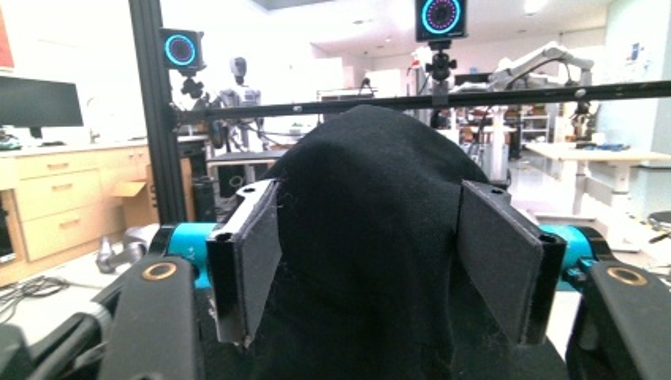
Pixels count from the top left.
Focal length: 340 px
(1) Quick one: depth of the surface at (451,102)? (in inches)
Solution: ~39.8 in
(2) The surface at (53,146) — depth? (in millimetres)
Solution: ~2648 mm
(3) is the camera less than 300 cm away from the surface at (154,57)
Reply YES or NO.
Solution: YES
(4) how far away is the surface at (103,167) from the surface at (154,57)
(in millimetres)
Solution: ~2125 mm
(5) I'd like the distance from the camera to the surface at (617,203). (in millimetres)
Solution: ~2753 mm
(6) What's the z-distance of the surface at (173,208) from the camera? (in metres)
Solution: ~1.377 m
